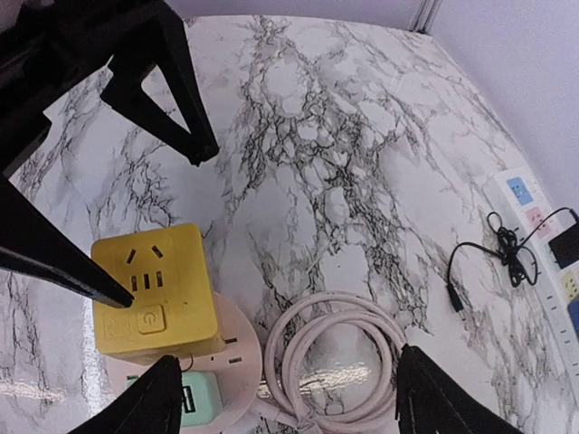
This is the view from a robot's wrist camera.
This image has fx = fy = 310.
Distance between the point at (x=358, y=170) and the point at (x=516, y=172) please
Use centimeters. Format: JSON
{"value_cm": 20.4}

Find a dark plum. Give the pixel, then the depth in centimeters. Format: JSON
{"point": null, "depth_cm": null}

From where this photo was taken, how far away is the coil at (x=335, y=363) in centimeters? Format: JSON
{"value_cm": 20.8}

Point to a yellow cube. Format: JSON
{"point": [155, 289]}

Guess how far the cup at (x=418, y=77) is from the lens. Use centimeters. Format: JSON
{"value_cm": null}

